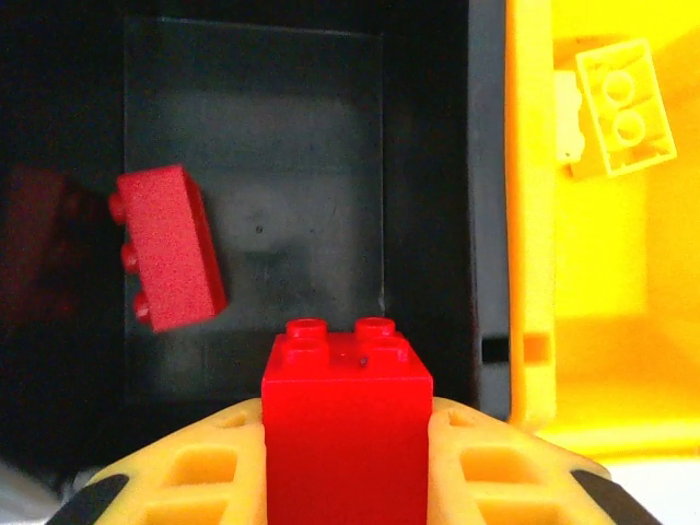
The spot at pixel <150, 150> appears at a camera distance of 16 centimetres.
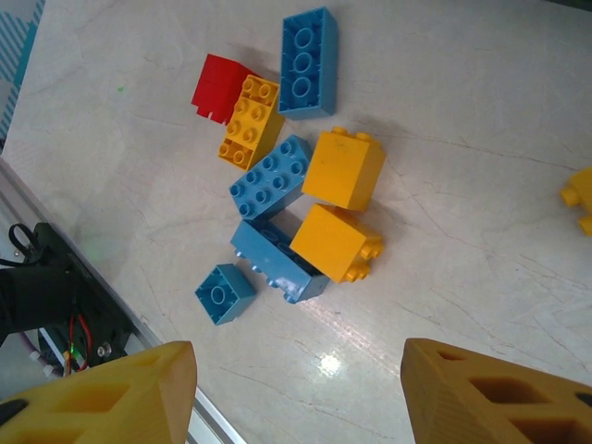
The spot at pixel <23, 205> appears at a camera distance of 46 centimetres.
